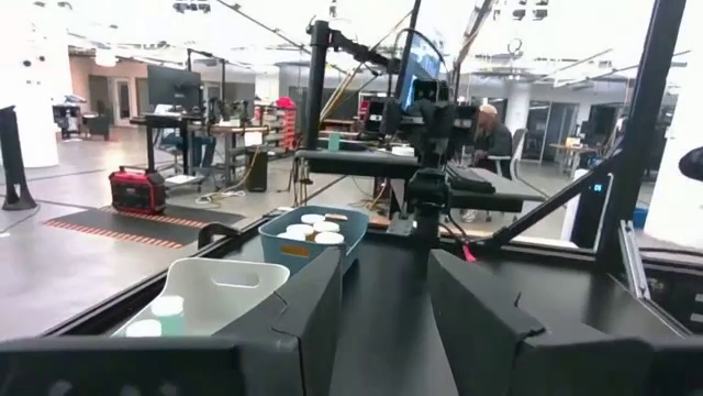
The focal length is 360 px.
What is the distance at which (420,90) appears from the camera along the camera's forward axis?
52.6cm

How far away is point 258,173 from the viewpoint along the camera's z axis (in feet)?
12.951

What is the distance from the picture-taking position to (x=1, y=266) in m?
2.077

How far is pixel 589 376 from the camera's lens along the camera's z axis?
44 millimetres

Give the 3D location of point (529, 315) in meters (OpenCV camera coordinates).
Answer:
(0.032, 0.021, 0.065)

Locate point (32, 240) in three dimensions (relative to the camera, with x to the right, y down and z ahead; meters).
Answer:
(-2.234, 0.270, 2.437)

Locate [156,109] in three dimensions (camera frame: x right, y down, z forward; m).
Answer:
(-2.126, -0.985, 3.786)

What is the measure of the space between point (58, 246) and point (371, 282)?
2718 millimetres

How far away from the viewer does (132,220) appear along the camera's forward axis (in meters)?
2.811

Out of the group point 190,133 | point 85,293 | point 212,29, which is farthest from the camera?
point 212,29

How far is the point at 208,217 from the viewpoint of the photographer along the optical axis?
293.0 centimetres

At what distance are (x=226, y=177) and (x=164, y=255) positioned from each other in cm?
181.5

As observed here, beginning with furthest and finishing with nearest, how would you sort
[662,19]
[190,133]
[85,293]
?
[190,133] → [85,293] → [662,19]

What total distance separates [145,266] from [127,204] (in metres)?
1.480

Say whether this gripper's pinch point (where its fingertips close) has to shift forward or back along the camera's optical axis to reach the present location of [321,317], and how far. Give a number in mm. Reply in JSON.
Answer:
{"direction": "back", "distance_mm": 39}

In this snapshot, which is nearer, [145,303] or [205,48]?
[145,303]

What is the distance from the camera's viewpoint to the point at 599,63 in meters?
3.890

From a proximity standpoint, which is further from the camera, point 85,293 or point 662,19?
point 85,293

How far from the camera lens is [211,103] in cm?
405.7

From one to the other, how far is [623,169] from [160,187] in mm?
3492

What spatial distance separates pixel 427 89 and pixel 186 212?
293.5 centimetres

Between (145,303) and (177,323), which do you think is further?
(145,303)

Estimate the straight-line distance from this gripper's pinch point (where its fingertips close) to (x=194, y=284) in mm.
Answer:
385

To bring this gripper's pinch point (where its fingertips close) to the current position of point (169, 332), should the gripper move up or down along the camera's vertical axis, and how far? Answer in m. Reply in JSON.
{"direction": "down", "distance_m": 0.110}

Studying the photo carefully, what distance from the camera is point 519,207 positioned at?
0.725 meters

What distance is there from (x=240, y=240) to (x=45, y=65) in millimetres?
5233

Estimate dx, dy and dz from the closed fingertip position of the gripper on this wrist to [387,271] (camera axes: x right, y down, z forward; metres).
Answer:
(0.038, 0.083, 0.413)
